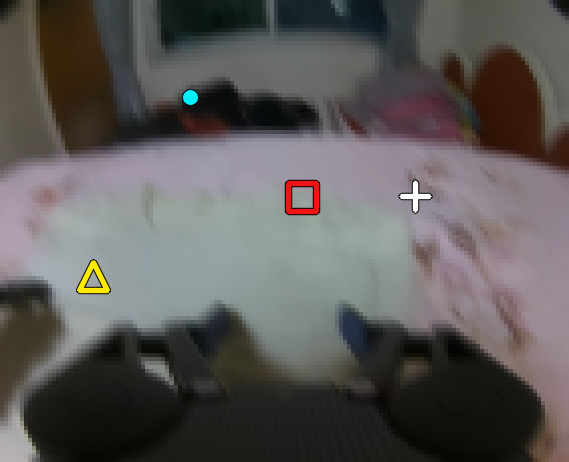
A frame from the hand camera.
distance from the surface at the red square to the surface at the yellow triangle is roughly 0.224 meters
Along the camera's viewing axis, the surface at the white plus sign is 0.271 meters out.
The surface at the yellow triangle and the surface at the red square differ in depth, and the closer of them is the surface at the yellow triangle.
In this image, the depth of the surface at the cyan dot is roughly 1.206 meters.
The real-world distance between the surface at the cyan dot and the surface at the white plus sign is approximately 1.356 meters.
